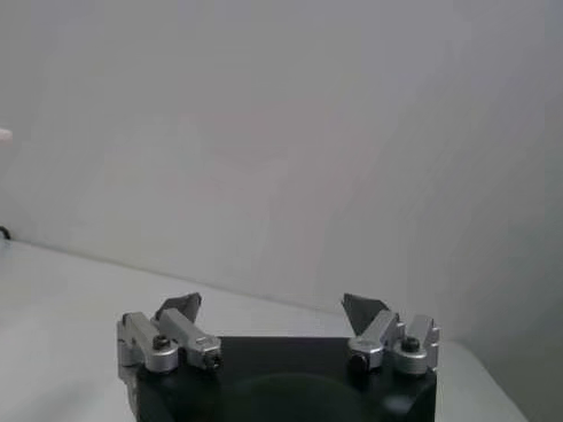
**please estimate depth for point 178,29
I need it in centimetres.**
Close to 48.3 cm.

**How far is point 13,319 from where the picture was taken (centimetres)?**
Roughly 35.4 cm.

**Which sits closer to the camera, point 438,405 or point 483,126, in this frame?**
It's point 438,405.

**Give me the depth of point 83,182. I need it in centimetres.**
Approximately 52.2 cm.

